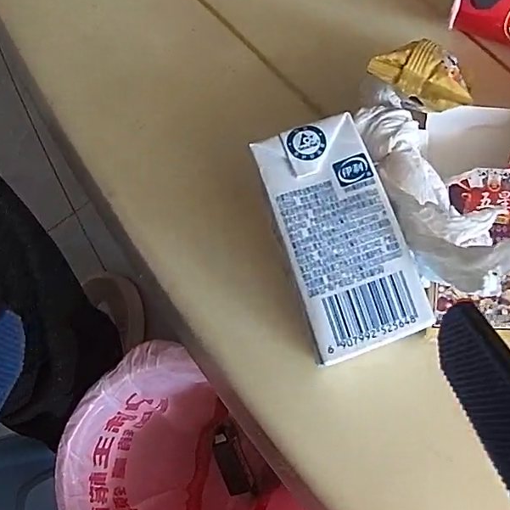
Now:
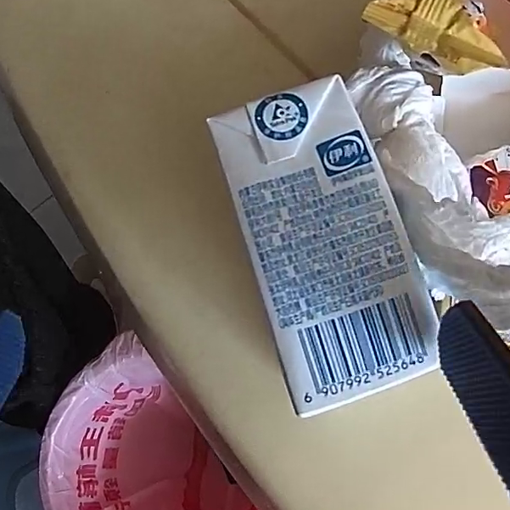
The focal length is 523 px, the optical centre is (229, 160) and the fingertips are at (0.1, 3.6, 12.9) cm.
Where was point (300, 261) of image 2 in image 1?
[323, 247]
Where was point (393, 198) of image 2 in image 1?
[389, 202]
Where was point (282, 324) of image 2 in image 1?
[310, 294]
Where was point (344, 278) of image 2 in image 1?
[355, 260]
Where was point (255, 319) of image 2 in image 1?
[280, 302]
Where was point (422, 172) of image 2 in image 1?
[410, 185]
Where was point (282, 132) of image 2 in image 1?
[307, 154]
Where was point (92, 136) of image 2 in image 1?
[133, 156]
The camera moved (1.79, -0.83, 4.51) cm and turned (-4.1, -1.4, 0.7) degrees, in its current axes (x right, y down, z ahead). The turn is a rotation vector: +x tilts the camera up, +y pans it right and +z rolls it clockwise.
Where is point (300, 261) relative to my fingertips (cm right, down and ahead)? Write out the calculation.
Same point in image 1: (323, 247)
Lens distortion: small
Corrected for the turn = (323, 247) rotated by (4.1, 1.4, -0.7) degrees = (336, 208)
Shift in y = 208 - 261 = -53 px
Pixels from centre = 208 - 160 = 48 px
Depth = (focal length * move down - pixels from centre * move ahead) / shift = (523 * (-0.83) - 48 * 4.51) / (-53) = (-434.09 - 216.48) / (-53) = -650.57 / (-53) = 12.3 cm
Right of the camera = (x - centre x) * depth / focal length = (300 - 229) * 12.3 / 523 = 1.7 cm
Down from the camera = (y - centre y) * depth / focal length = (261 - 160) * 12.3 / 523 = 2.4 cm
Offset = (right, down, depth) - fingertips = (1.7, 2.4, 12.3) - (0.1, 3.6, 12.9) = (1.6, -1.2, -0.6) cm
Between the fingers? maybe
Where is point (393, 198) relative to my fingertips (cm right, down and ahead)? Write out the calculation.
Same point in image 1: (389, 202)
Lens distortion: small
Corrected for the turn = (389, 202) rotated by (4.1, 1.4, -0.7) degrees = (403, 163)
Shift in y = 163 - 198 = -35 px
Pixels from centre = 163 - 160 = 3 px
Depth = (focal length * move down - pixels from centre * move ahead) / shift = (523 * (-0.83) - 3 * 4.51) / (-35) = (-434.09 - 13.53) / (-35) = -447.62 / (-35) = 12.8 cm
Right of the camera: about 4.2 cm
Down from the camera: about 0.9 cm
Offset = (right, down, depth) - fingertips = (4.2, 0.9, 12.8) - (0.1, 3.6, 12.9) = (4.1, -2.7, -0.1) cm
Between the fingers? no
